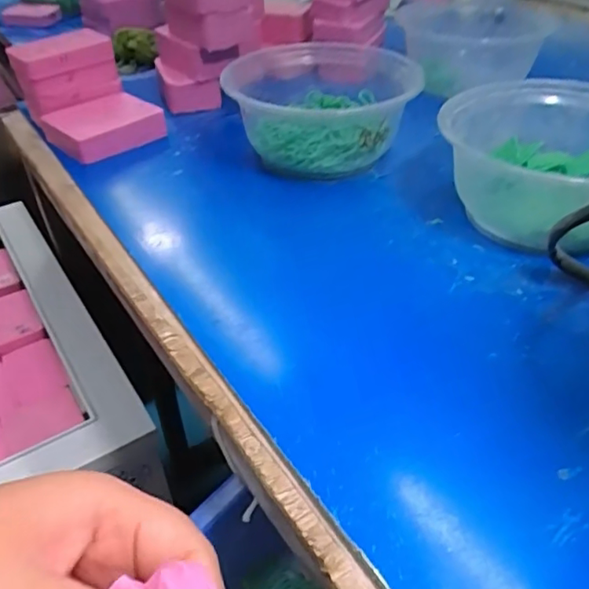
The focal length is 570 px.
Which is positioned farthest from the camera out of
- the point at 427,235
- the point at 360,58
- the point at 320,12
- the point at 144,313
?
the point at 320,12

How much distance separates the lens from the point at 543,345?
27.4cm

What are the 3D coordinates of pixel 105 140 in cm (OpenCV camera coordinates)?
(-14.0, -11.4, 42.3)

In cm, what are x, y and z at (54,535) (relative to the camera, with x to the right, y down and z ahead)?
(-6.9, 6.9, 16.4)

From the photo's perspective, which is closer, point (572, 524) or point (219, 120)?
point (572, 524)

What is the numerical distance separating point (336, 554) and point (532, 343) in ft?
0.462

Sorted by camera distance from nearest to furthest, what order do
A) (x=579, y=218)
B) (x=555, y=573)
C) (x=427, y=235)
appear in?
(x=555, y=573) < (x=579, y=218) < (x=427, y=235)

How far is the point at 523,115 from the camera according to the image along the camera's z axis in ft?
1.240

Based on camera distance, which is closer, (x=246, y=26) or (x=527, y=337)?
(x=527, y=337)

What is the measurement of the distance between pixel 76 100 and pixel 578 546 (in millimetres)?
454

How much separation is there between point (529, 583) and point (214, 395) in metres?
0.142

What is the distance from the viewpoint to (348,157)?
389mm

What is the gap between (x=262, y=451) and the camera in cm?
23.4

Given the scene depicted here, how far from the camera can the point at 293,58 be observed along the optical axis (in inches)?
17.31

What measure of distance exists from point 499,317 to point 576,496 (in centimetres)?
9.8

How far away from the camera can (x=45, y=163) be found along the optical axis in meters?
0.436

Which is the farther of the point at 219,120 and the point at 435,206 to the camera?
the point at 219,120

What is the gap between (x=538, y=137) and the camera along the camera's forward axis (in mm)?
383

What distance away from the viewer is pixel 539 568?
19.5 cm

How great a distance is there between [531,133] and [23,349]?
0.467 meters

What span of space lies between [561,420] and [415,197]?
0.625 ft

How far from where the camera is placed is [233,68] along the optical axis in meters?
0.418

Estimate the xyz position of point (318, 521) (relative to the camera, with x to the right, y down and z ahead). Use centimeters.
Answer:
(0.9, 8.4, 21.1)
